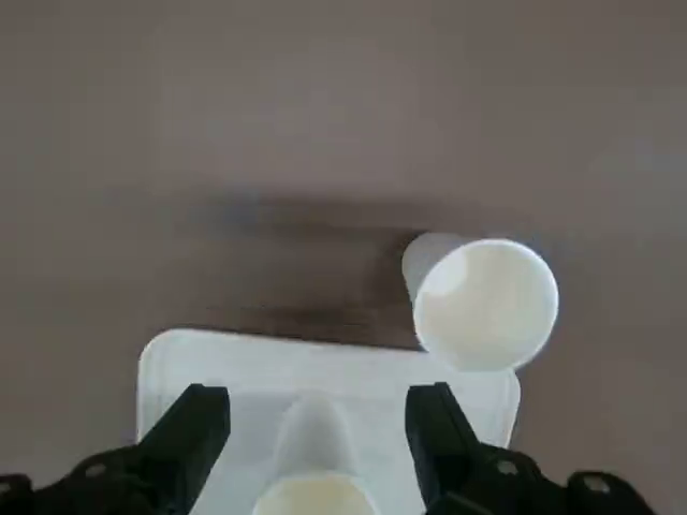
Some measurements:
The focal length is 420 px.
Where along the depth axis is the point at (427, 24), counting from the camera (millimetres)? No need to be exact. Answer in JSON.
Answer: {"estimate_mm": 289}
Would you say the point at (566, 121) is behind the point at (526, 428), depth-wise, from the camera's view? Answer in JSON.
Answer: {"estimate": false}
As seen in the photo, which lies farther from the camera: the point at (517, 339) or the point at (327, 124)? Answer in JSON.
Answer: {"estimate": "point at (327, 124)"}
Camera distance of the point at (609, 461) (millimetres)? No need to be exact. Answer in JSON.
Answer: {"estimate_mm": 376}
How far is the point at (662, 385) from where the picture was taken (millimetres)? No need to be exact. Answer in JSON.
Answer: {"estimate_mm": 363}
